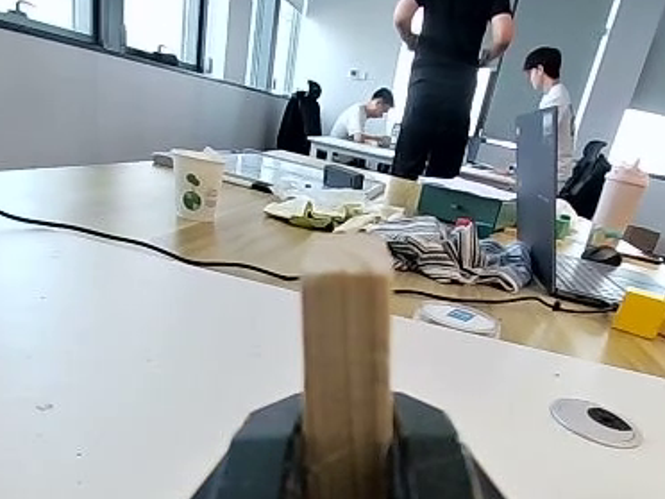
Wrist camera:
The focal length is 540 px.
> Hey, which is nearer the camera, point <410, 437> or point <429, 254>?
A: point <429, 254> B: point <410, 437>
B
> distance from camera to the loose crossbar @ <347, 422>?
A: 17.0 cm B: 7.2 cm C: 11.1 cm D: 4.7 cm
B
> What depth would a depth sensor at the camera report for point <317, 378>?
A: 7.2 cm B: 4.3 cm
A
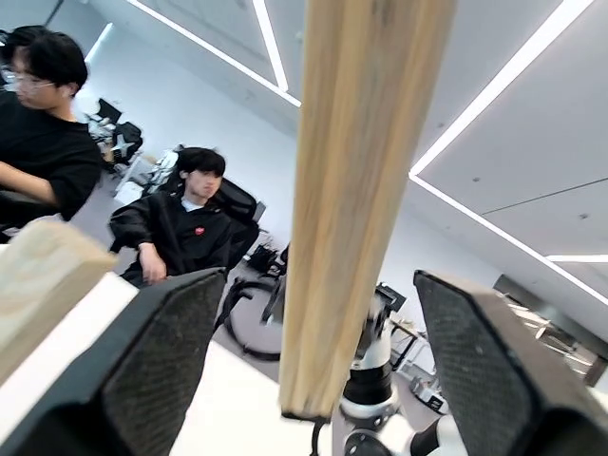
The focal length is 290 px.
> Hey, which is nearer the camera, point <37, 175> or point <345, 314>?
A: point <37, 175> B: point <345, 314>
B
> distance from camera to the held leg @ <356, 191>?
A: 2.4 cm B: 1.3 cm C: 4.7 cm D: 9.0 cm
D
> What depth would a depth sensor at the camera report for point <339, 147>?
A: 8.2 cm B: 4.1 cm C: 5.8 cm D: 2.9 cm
A
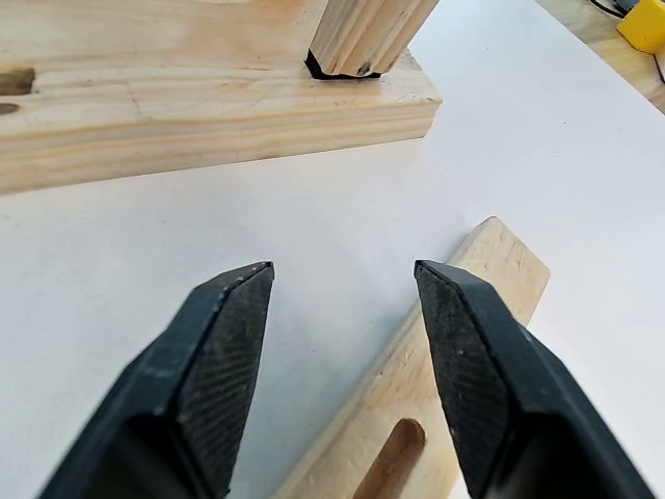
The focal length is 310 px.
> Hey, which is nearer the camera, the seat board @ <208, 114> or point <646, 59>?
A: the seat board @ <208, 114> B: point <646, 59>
A
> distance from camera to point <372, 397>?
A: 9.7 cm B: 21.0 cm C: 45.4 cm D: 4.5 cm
A
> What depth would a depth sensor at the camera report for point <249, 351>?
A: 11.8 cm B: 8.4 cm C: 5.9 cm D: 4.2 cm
B
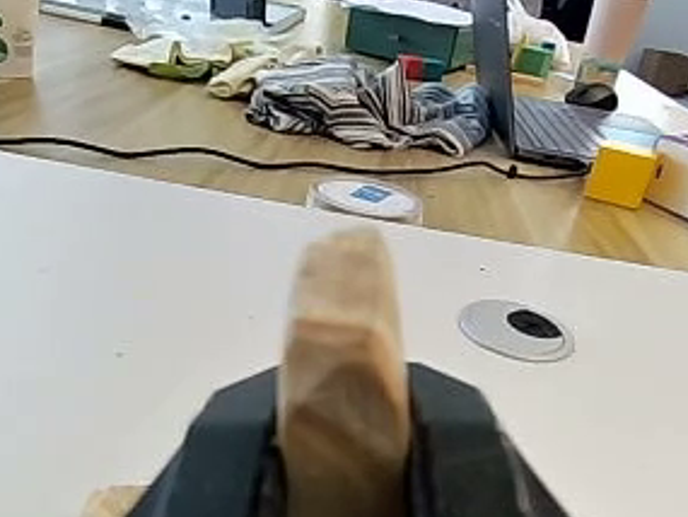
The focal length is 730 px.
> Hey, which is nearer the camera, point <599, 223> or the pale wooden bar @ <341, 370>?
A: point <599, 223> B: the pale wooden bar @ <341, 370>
B
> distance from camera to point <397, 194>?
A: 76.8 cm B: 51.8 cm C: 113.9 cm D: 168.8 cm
B
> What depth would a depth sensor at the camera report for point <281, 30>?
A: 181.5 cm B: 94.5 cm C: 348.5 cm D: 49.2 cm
B
